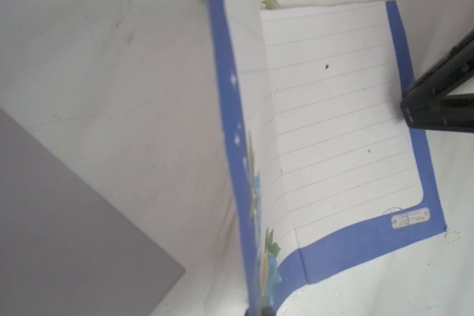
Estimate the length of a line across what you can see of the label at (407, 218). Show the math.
Actual span ≈ 2.4 cm
Edges: (391, 223), (430, 213)
Apparent span = √((430 − 391)² + (223 − 213)²) = 40 px
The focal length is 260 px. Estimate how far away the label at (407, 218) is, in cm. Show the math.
Distance = focal length × actual span / apparent span = 260 × 2.4 / 40 = 15.6 cm
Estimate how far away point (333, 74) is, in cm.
13.9
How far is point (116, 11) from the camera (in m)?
0.12
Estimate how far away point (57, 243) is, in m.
0.12
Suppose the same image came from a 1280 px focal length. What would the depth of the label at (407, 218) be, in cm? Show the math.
Distance = focal length × actual span / apparent span = 1280 × 2.4 / 40 = 76.8 cm
